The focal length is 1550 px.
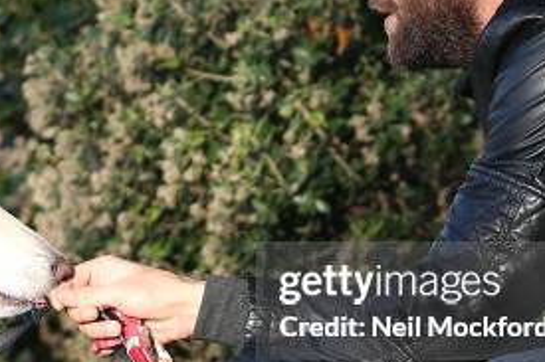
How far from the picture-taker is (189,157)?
4.08 m

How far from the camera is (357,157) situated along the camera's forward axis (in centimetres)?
418

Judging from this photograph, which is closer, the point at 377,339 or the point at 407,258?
the point at 377,339

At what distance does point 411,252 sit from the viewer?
162 inches

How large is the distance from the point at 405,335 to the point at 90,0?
233cm

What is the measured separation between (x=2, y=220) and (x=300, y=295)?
0.74 meters

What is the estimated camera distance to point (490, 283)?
2.64 m

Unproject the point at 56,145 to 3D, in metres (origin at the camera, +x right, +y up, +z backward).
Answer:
(-0.62, 0.10, -4.44)

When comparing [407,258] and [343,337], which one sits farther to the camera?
[407,258]

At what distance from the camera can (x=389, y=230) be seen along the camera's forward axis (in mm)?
4217

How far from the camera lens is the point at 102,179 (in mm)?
4168

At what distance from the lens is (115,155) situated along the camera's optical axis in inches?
165

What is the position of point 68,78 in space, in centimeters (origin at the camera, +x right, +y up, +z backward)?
(-58, 29, -438)

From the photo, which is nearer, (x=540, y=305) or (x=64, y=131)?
(x=540, y=305)

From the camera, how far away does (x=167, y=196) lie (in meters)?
4.09

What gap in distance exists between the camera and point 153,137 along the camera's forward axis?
420cm

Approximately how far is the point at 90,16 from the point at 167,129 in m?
0.71

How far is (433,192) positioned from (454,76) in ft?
1.11

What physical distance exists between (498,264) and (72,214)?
6.22 ft

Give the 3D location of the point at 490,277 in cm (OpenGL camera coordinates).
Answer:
(36, -16, -263)

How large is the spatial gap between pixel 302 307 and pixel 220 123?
1327 millimetres
